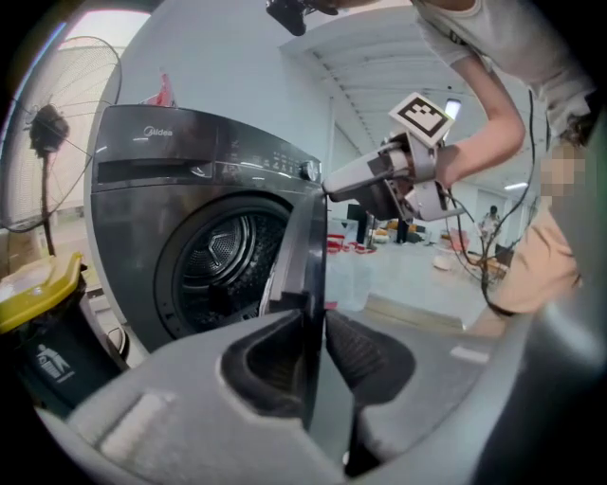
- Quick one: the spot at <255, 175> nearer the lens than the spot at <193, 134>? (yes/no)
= no
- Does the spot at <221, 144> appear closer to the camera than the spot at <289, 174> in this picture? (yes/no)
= yes
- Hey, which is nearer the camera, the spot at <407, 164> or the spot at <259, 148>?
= spot at <407, 164>
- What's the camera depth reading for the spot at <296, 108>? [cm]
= 121
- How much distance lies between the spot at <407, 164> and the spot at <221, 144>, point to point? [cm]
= 29
